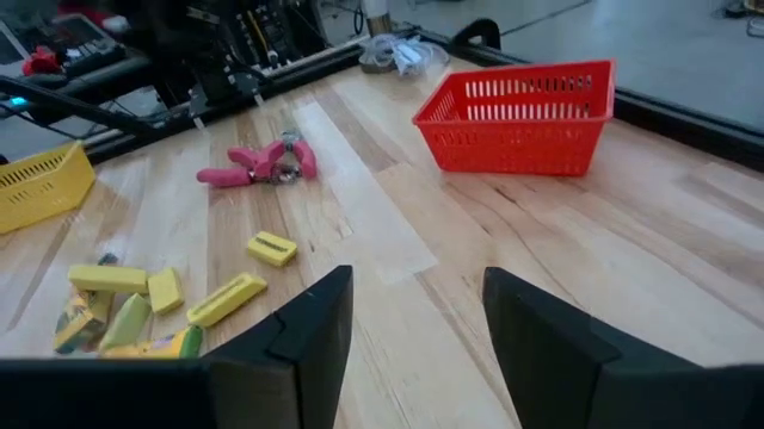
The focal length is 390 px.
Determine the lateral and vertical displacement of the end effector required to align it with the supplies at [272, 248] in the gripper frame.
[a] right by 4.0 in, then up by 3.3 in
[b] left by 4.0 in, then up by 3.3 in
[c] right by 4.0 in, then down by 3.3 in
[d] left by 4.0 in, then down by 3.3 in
[d]
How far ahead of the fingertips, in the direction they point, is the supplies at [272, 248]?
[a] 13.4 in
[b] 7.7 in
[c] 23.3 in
[b]
